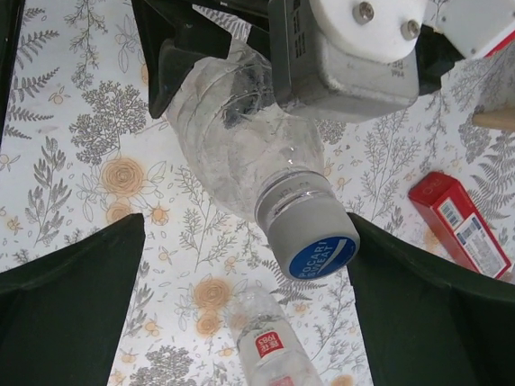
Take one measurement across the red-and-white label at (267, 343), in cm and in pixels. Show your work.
True size: about 2.3 cm
Edge pixels: (257, 348), (279, 338)
Apparent size = sqrt((279 - 257)^2 + (348 - 338)^2) = 24 px
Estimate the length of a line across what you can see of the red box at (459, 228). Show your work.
True size: about 5.9 cm
Edge pixels: (441, 242), (480, 214)
Apparent size = sqrt((480 - 441)^2 + (242 - 214)^2) = 48 px
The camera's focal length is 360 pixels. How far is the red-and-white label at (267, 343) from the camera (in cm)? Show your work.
Depth = focal length * true size / apparent size = 360 * 2.3 / 24 = 34.5 cm
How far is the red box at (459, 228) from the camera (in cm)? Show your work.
Depth = focal length * true size / apparent size = 360 * 5.9 / 48 = 44.2 cm
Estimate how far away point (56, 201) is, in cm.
33.8
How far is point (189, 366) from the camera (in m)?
0.43
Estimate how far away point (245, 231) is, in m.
0.40
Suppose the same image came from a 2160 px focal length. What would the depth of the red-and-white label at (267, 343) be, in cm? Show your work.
Depth = focal length * true size / apparent size = 2160 * 2.3 / 24 = 207.0 cm
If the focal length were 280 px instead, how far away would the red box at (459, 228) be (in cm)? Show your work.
Depth = focal length * true size / apparent size = 280 * 5.9 / 48 = 34.4 cm
